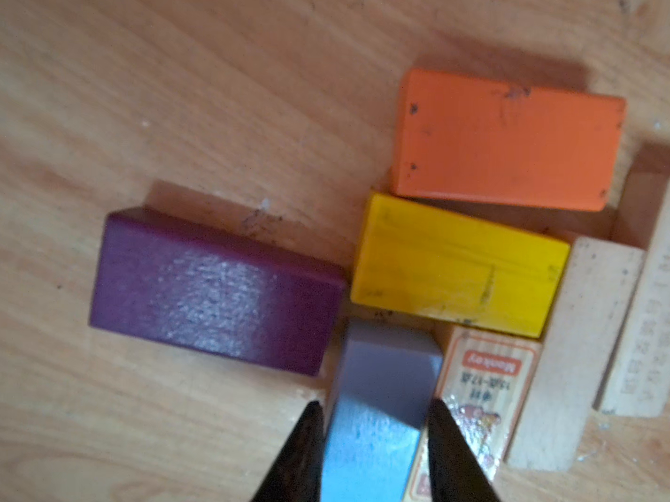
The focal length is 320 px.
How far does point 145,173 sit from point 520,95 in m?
0.102

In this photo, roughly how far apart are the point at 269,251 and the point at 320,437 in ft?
0.171

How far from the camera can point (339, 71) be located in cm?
8.6

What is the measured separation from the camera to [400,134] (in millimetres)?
80

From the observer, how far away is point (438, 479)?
7.7 cm

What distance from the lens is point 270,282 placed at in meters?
0.086

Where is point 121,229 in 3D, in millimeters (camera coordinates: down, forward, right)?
(-5, 82, -50)

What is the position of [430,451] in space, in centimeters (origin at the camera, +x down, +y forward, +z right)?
(5.1, 8.5, 2.6)

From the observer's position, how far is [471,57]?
8.5 cm

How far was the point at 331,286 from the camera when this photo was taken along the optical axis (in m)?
0.086

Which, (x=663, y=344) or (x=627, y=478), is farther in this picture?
(x=627, y=478)

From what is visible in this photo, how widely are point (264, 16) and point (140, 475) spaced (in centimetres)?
13.7

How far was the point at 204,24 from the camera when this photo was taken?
0.084 metres

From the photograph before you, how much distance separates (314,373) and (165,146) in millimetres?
71

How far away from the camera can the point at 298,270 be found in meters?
0.086

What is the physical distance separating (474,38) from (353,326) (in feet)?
0.282

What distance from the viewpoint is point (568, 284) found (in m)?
0.086

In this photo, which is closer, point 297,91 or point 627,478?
point 297,91

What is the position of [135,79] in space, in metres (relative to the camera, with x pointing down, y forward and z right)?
(-0.042, 0.087, -0.051)
